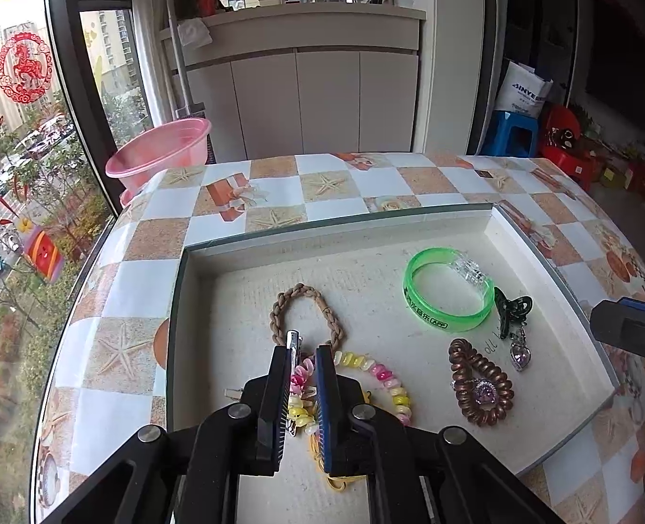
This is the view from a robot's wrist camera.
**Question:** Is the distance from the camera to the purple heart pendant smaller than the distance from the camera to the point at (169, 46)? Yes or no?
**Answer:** yes

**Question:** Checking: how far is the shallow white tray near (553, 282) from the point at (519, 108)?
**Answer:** 157.2cm

